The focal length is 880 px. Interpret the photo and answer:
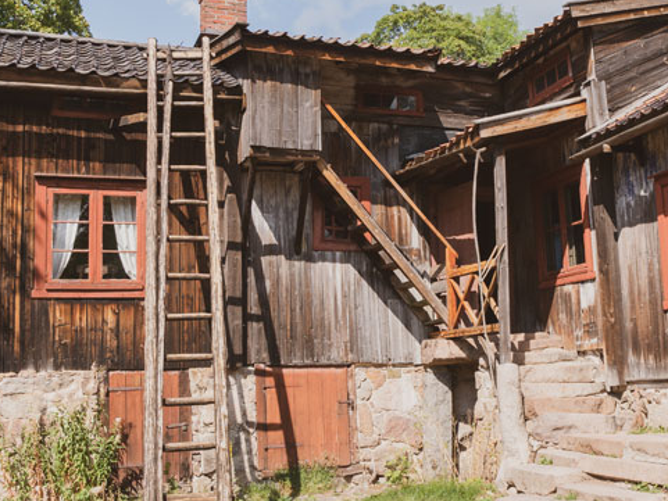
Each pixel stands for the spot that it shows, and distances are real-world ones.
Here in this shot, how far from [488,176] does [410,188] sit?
1.24 m

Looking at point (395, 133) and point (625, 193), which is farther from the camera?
point (395, 133)

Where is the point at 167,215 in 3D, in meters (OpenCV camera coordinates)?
(-1.96, -0.41, 10.50)

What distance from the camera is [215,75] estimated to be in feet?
39.5

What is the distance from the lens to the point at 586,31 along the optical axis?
11456mm

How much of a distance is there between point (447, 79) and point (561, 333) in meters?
4.50

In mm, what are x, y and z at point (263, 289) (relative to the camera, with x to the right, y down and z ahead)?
(-974, 535, 12244)

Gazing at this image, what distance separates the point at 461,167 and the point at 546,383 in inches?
146

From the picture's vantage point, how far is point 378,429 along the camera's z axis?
12.5 metres

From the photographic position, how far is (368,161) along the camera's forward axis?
43.8ft

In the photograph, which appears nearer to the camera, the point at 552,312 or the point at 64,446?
the point at 64,446

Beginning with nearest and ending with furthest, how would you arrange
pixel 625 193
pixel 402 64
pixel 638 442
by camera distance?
pixel 638 442
pixel 625 193
pixel 402 64

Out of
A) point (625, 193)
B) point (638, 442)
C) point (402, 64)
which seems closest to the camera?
point (638, 442)

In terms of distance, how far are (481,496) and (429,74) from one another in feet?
20.3

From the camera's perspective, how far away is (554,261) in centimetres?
1248

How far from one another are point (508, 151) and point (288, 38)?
3.80m

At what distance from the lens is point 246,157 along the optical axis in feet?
38.2

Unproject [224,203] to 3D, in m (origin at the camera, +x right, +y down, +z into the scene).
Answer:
(-1.47, -0.64, 11.93)

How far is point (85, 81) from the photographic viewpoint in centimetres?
1115

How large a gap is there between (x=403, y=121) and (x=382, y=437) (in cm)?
481

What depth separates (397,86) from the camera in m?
13.7

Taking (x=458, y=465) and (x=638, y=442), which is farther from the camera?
(x=458, y=465)

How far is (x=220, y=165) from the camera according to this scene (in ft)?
39.3
